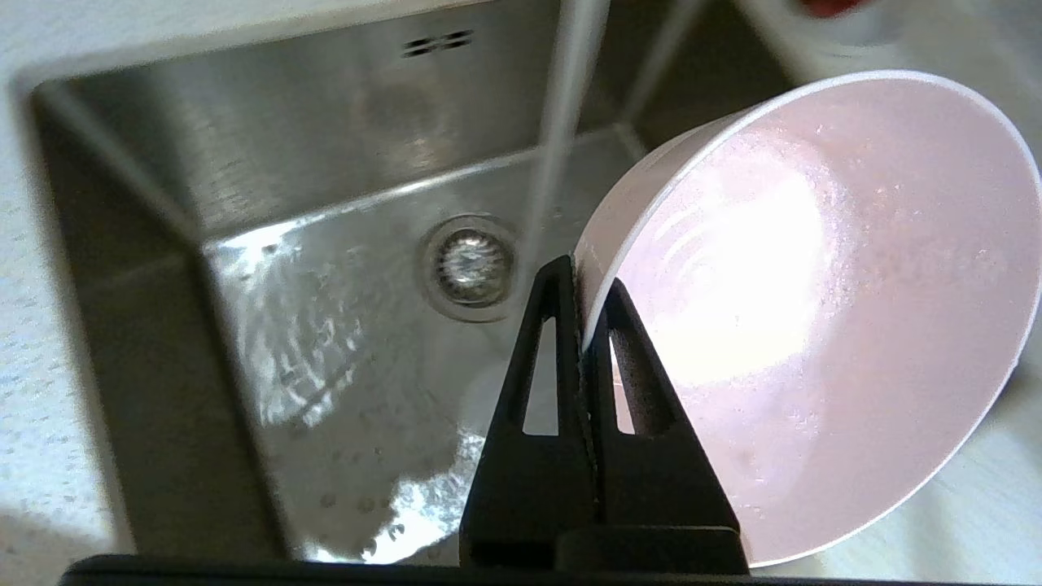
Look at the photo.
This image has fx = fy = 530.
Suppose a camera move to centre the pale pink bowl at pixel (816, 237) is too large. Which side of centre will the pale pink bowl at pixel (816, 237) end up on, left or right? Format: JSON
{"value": "left"}
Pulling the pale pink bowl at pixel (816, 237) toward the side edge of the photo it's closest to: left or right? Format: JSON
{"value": "right"}
